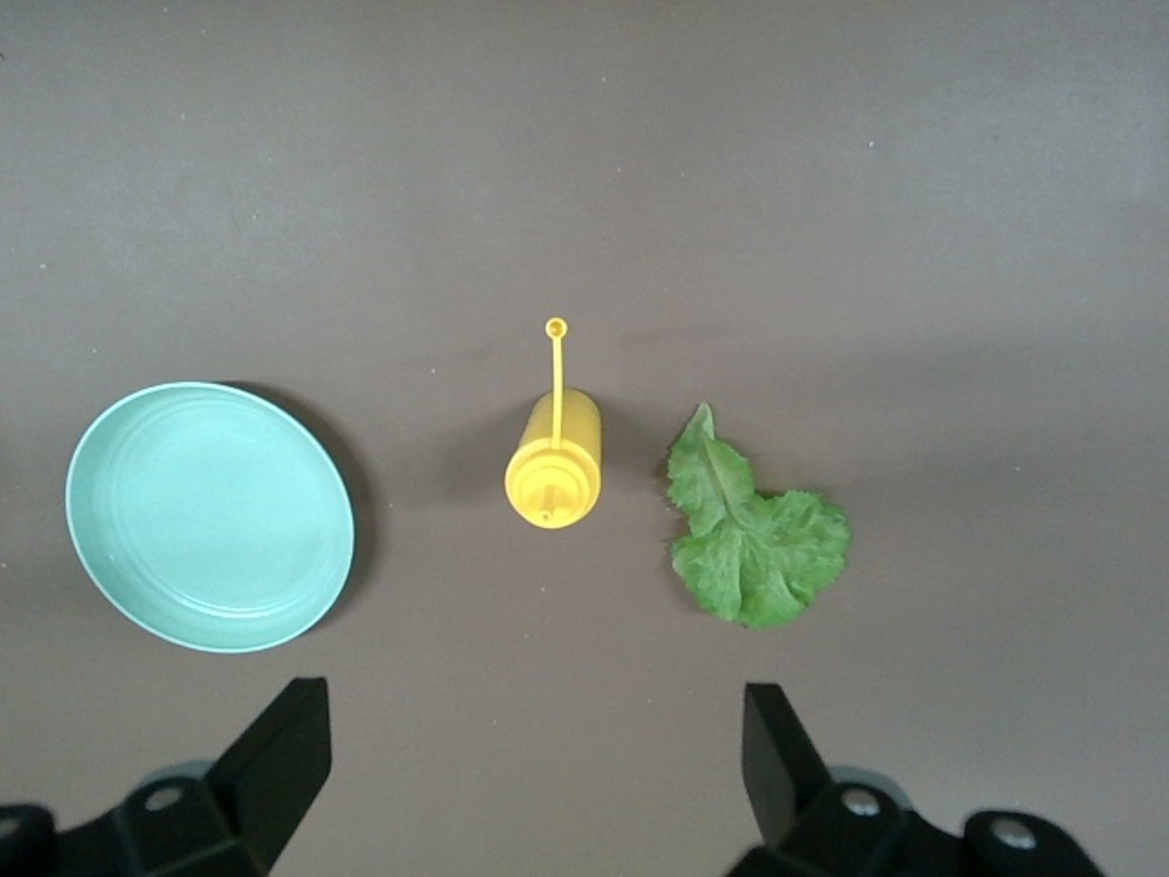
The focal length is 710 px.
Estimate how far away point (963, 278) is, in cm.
45.8
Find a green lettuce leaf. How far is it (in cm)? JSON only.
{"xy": [757, 558], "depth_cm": 49.8}
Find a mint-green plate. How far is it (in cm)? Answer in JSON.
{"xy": [209, 512], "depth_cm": 50.1}
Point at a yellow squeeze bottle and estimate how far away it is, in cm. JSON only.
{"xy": [554, 470], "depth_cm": 33.9}
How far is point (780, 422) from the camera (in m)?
0.484
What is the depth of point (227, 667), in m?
0.539
